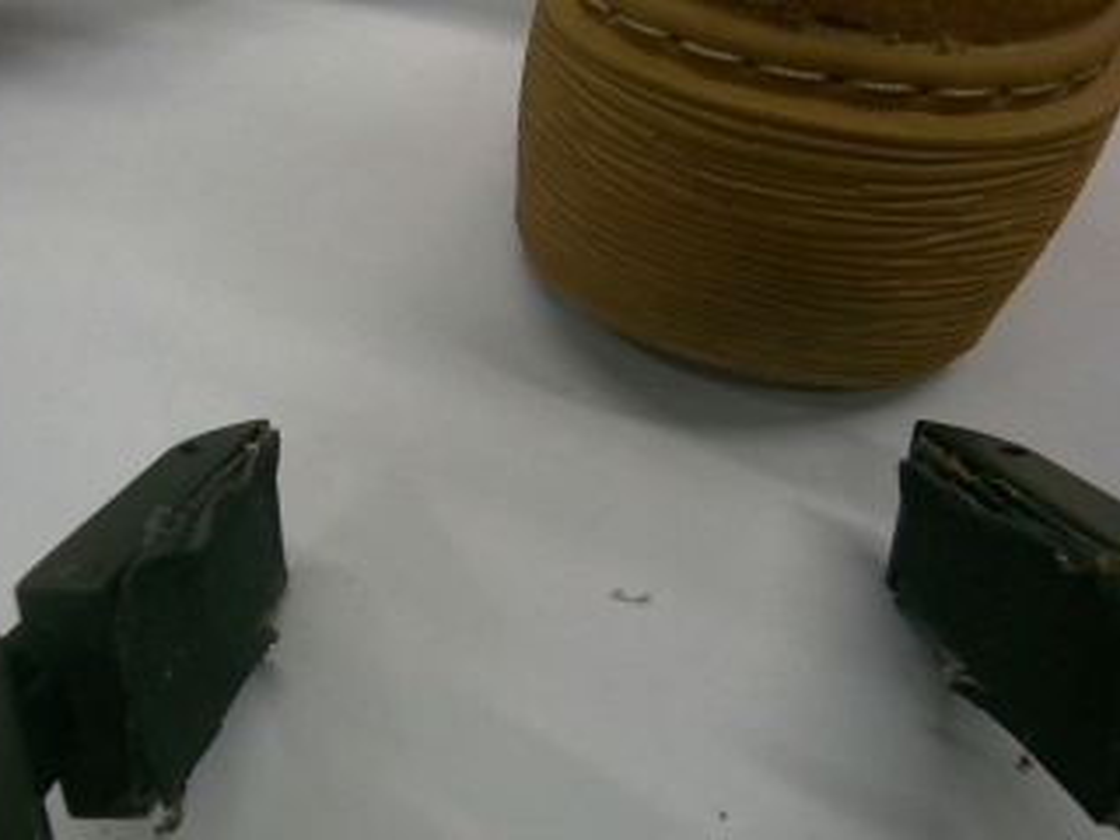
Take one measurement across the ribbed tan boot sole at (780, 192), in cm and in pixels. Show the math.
Real span: about 7.5 cm
Endpoints: (519, 192), (1076, 192)
Span in pixels = 1076 - 519 = 557 px
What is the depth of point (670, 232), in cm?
9.9
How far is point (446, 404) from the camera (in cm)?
12.0
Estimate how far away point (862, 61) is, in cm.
8.4
